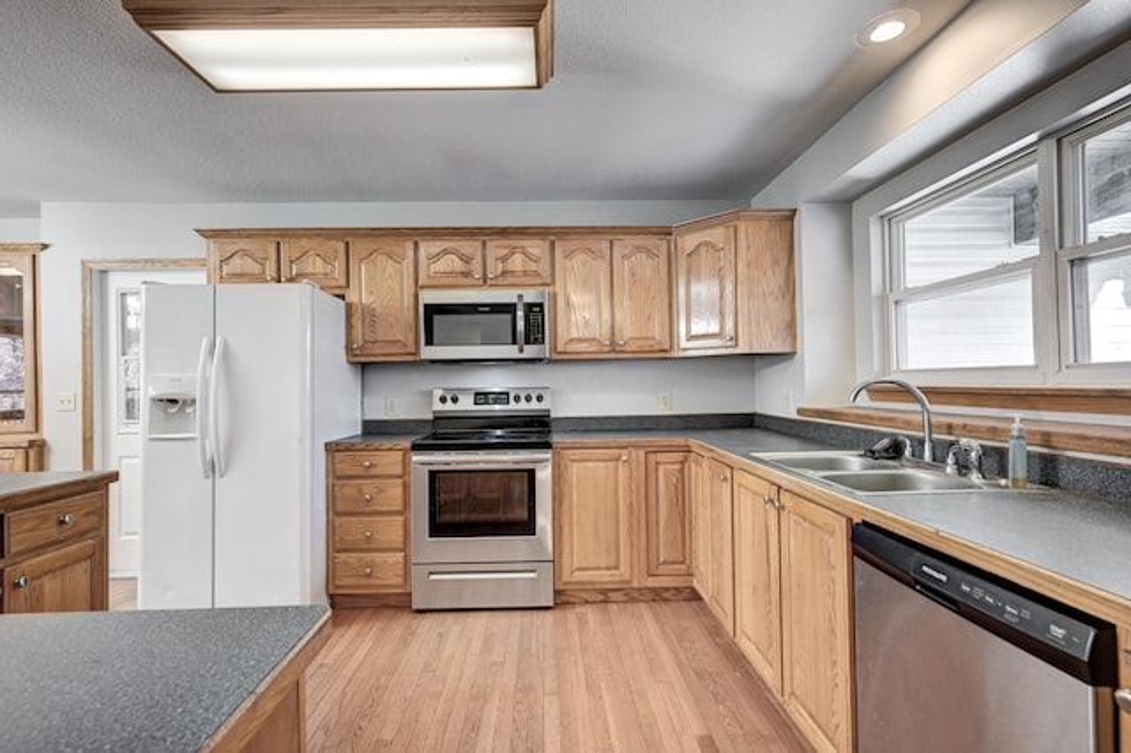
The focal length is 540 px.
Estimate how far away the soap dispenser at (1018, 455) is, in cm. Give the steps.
Edge pixels: (1018, 415), (1017, 487)
True size ≈ 19.7 cm
Apparent size = √((1018 - 1017)² + (487 - 415)²) = 72 px
Distance from the camera = focal length × true size / apparent size = 540 × 19.7 / 72 = 147.8 cm
